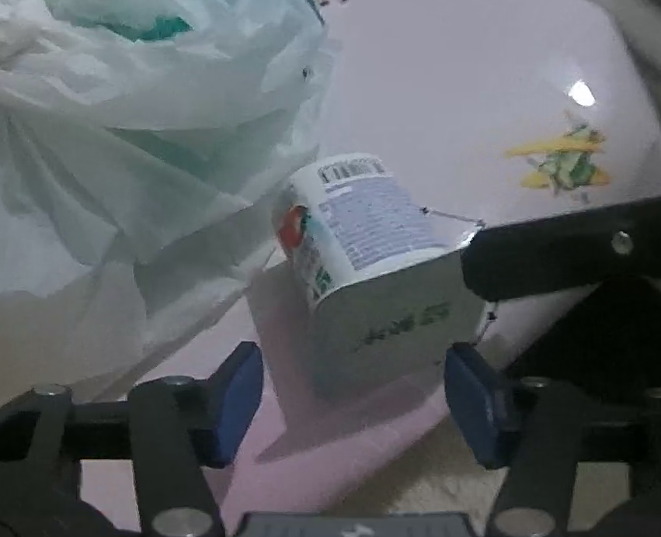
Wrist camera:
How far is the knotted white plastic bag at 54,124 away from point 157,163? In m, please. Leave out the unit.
0.035
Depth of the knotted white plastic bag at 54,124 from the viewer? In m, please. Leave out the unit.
0.152
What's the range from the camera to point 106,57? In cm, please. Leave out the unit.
15.1
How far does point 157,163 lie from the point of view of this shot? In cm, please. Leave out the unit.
17.4
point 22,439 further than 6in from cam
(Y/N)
N.
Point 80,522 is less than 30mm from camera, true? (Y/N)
N.
